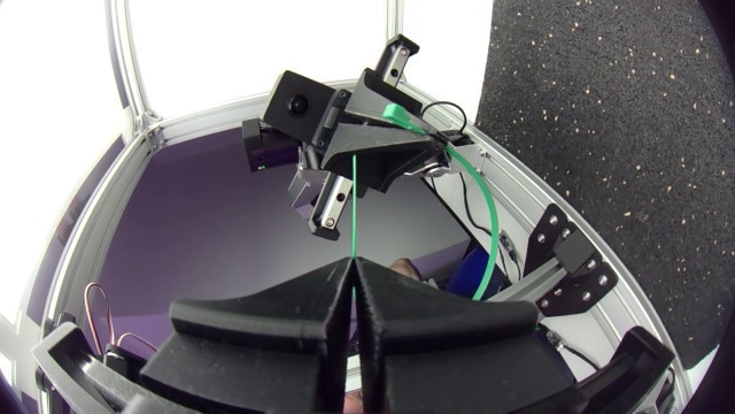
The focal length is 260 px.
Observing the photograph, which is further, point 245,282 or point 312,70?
point 245,282

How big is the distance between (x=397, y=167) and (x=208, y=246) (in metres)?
1.774

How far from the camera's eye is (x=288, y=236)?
1653 mm

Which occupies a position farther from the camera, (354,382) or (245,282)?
(245,282)

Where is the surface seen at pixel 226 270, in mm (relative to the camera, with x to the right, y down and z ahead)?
(-816, 482, 1449)

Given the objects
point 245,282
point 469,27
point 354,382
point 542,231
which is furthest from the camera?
point 245,282

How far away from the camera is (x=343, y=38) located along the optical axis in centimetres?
63.7

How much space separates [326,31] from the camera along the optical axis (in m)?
0.610

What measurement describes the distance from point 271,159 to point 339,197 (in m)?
0.091

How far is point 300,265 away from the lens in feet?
4.967

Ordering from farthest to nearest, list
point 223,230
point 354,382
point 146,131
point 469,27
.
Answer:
1. point 223,230
2. point 146,131
3. point 469,27
4. point 354,382

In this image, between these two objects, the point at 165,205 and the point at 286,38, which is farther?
the point at 165,205

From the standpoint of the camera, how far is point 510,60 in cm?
32.5

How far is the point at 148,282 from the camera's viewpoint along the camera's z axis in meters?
1.311

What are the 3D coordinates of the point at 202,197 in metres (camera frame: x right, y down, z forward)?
(-1.233, 0.026, 1.835)

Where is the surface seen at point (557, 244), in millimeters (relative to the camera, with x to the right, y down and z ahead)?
(276, 69, 277)

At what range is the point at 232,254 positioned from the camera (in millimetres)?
1530

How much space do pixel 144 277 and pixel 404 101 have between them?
2.036 meters

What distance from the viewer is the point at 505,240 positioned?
43.6 centimetres

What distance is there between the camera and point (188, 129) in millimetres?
597

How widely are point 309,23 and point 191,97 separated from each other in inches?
15.02

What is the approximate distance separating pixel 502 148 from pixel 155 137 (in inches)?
32.32

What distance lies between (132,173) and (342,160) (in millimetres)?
586
